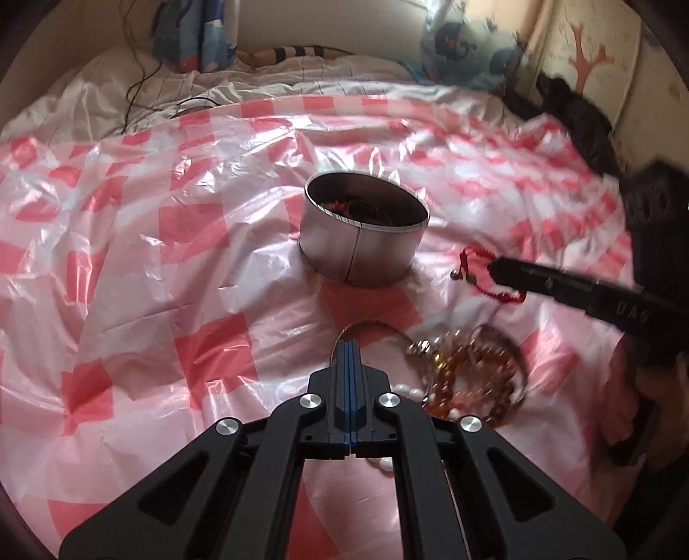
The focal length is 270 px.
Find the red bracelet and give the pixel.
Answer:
[471, 278]

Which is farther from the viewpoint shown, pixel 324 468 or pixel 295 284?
pixel 295 284

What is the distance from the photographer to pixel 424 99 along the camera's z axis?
0.574 m

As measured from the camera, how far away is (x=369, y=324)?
0.562 feet

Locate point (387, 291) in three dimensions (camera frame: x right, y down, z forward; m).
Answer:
(0.033, 0.007, 0.189)

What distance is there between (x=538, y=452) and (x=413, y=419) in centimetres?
13.7

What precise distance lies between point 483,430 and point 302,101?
20.48 inches

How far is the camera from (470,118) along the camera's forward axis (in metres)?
0.566

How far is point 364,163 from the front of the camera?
0.316m

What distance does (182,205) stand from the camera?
0.186m

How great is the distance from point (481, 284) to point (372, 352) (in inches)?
4.57

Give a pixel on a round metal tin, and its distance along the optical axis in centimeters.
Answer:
(364,231), 16.4 centimeters

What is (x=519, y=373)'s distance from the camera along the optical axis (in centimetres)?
16.1

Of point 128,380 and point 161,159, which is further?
point 161,159

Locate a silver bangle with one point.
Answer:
(379, 340)

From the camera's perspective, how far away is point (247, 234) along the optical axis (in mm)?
195

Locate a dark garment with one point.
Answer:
(577, 121)

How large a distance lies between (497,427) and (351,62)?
39.80 inches

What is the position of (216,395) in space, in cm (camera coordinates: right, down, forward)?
(-7.1, 6.4, 12.8)

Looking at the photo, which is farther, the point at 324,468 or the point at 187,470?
the point at 324,468

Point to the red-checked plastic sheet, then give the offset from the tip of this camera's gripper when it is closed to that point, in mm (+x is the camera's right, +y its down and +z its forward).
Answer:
(172,258), offset (-122, -51, 32)

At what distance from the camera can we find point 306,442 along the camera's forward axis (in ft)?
0.221
